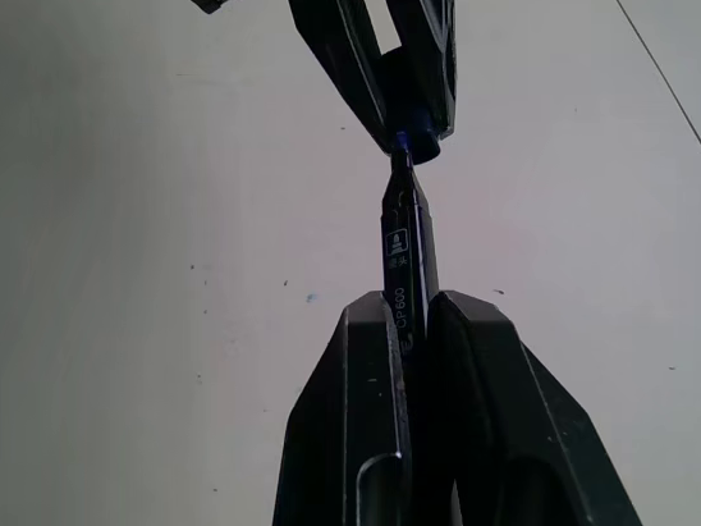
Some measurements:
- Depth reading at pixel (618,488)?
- Around 2.3 inches.
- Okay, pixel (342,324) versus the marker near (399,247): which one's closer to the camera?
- Pixel (342,324).
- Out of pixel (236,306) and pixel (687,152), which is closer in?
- Pixel (236,306).
